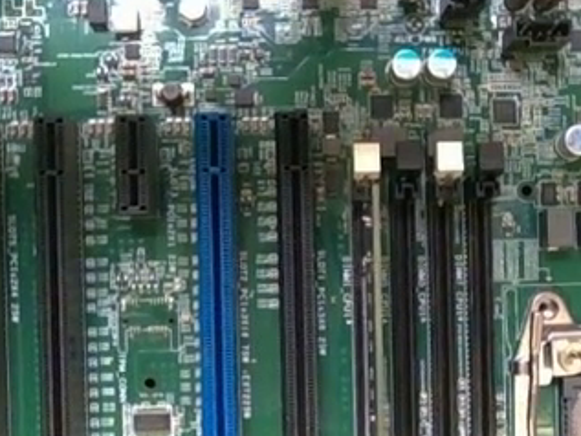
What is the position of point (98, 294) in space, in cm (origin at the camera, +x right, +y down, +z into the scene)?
(-5.1, 2.1, 19.5)

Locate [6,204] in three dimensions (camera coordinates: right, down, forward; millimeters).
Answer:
(-75, -3, 196)

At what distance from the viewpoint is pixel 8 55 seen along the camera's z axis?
19.9 cm

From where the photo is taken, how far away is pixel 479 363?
19.0 centimetres

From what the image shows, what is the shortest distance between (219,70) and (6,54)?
0.056 meters

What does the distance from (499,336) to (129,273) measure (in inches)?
3.98

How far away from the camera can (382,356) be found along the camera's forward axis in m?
0.190

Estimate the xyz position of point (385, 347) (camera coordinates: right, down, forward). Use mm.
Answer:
(26, 35, 191)

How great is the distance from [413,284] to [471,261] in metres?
0.017

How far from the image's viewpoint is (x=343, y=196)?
0.195 metres

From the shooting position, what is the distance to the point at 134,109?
19.8 cm

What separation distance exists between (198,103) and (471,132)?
74mm

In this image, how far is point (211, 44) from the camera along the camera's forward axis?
0.199 meters

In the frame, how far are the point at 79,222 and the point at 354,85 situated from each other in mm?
82

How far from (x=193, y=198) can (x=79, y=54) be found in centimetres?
4.9

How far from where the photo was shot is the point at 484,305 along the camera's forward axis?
0.626 feet

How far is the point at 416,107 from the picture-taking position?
0.645ft

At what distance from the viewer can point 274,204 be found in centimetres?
19.6
